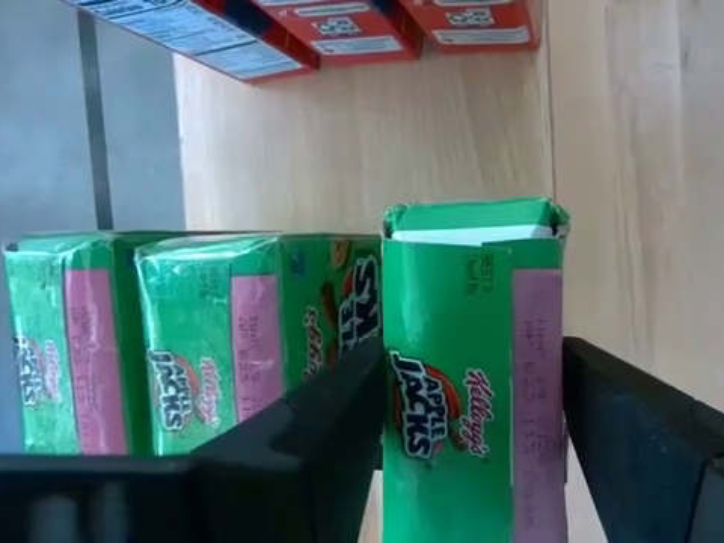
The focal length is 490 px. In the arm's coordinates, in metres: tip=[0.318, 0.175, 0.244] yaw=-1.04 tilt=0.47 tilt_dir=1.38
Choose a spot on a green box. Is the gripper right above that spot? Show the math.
Green box: pixel (74, 299)
Going straight down, the gripper lands at: (479, 360)
Error right in the image ≈ -0.101 m
Error up in the image ≈ 0.012 m
Image right, in the arm's axes = (cos(yaw), sin(yaw)) = (cos(-1.04), sin(-1.04)) = (0.506, -0.862)
Image up, in the arm's axes = (-sin(yaw), cos(yaw)) = (0.862, 0.506)
Move = error right · image right + error up · image up = -0.101 · (0.506, -0.862) + 0.012 · (0.862, 0.506) = (-0.041, 0.093) m
New position = tip + move = (0.318, 0.175) + (-0.041, 0.093) = (0.277, 0.268) m
Length of the move = √((-0.041)² + 0.093²) = 0.102 m
Lined up (within 0.02 m)? 0.102 ≥ 0.02, so no
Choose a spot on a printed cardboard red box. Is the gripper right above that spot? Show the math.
Printed cardboard red box: pixel (222, 32)
Going straight down, the gripper lands at: (479, 360)
Error right in the image ≈ -0.114 m
Error up in the image ≈ 0.108 m
Image right, in the arm's axes = (cos(yaw), sin(yaw)) = (cos(-1.04), sin(-1.04)) = (0.506, -0.862)
Image up, in the arm's axes = (-sin(yaw), cos(yaw)) = (0.862, 0.506)
Move = error right · image right + error up · image up = -0.114 · (0.506, -0.862) + 0.108 · (0.862, 0.506) = (0.035, 0.153) m
New position = tip + move = (0.318, 0.175) + (0.035, 0.153) = (0.353, 0.328) m
Length of the move = √(0.035² + 0.153²) = 0.157 m
Lined up (within 0.02 m)? 0.157 ≥ 0.02, so no
